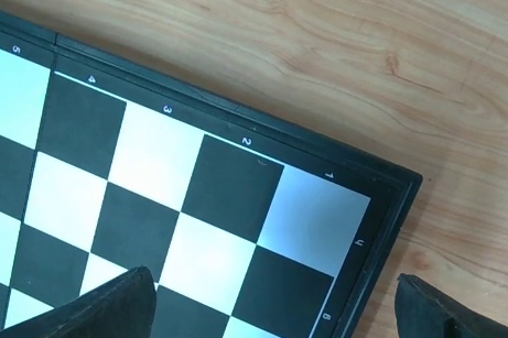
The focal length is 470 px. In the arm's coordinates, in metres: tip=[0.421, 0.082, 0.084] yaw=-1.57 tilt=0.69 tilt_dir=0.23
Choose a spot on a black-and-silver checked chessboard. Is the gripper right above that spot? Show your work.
Black-and-silver checked chessboard: pixel (41, 169)
Where the gripper would land: (299, 245)
Gap right in the image ≈ -0.118 m
Gap up in the image ≈ 0.030 m
Image right, in the arm's axes = (cos(yaw), sin(yaw)) = (cos(-1.57), sin(-1.57)) = (0.001, -1.000)
Image up, in the arm's axes = (-sin(yaw), cos(yaw)) = (1.000, 0.001)
Move = gap right × image right + gap up × image up = -0.118 × (0.001, -1.000) + 0.030 × (1.000, 0.001) = (0.030, 0.118) m
Goal = tip + move = (0.421, 0.082) + (0.030, 0.118) = (0.451, 0.200) m
Length of the move = √(0.030² + 0.118²) = 0.122 m
Lined up (within 0.02 m)? 0.122 ≥ 0.02, so no
